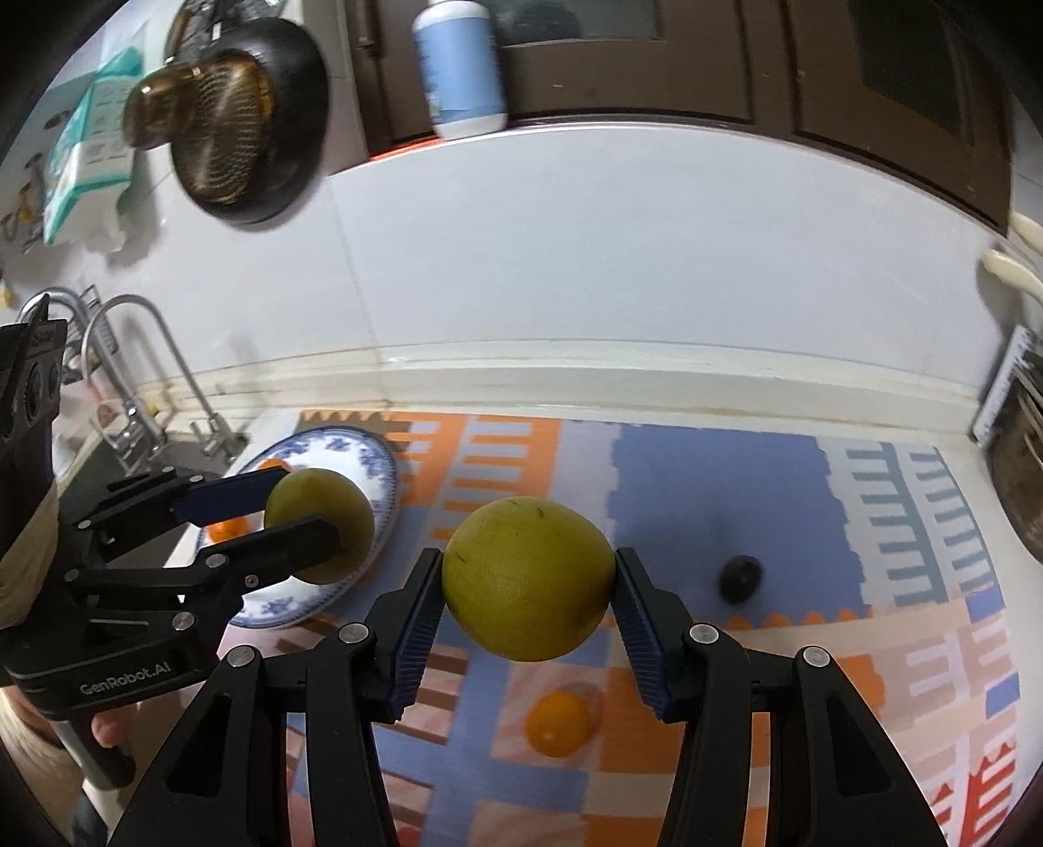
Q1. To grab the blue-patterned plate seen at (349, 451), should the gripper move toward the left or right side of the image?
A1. Left

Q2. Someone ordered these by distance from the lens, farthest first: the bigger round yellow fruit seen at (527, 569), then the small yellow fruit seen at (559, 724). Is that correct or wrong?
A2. Wrong

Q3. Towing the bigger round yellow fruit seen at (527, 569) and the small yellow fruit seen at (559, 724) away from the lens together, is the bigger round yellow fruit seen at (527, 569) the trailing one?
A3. Yes

